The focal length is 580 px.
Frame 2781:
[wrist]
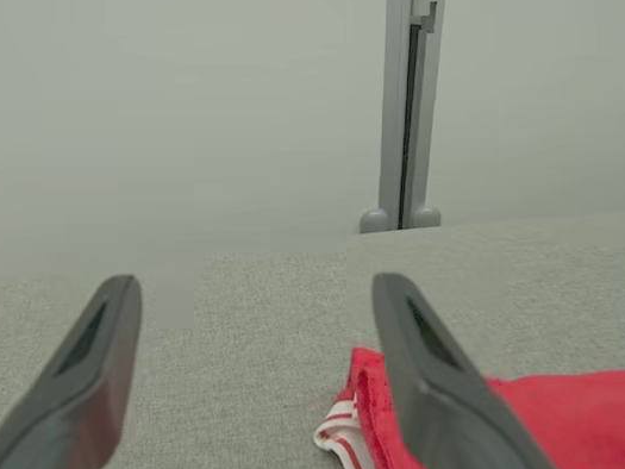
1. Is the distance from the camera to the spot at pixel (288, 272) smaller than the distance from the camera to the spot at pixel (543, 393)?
no
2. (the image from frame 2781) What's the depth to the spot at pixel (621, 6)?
about 0.756 m
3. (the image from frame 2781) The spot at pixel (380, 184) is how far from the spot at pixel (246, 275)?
about 0.439 m
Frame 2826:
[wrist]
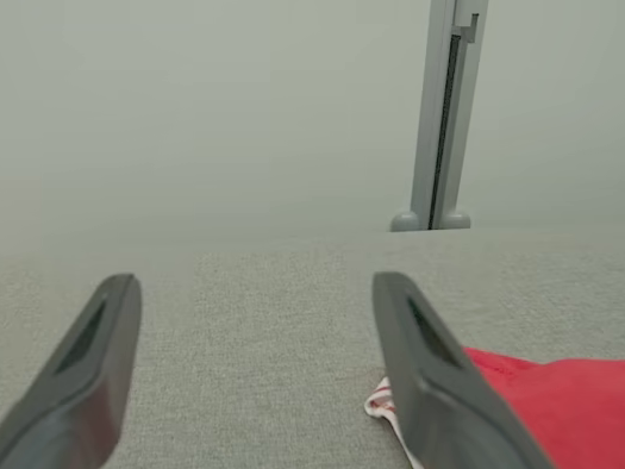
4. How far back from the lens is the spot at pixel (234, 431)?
about 0.281 m
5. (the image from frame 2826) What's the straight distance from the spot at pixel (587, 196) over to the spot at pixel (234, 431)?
about 0.757 m
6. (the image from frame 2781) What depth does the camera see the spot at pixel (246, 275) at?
about 0.419 m
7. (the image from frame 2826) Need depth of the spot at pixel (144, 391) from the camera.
about 0.306 m
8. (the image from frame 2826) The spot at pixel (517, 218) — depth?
about 0.878 m
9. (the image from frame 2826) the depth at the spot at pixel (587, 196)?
about 0.876 m
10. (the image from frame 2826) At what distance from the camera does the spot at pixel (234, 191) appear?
about 0.816 m
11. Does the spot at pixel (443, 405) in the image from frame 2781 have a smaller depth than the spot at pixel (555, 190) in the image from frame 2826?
yes
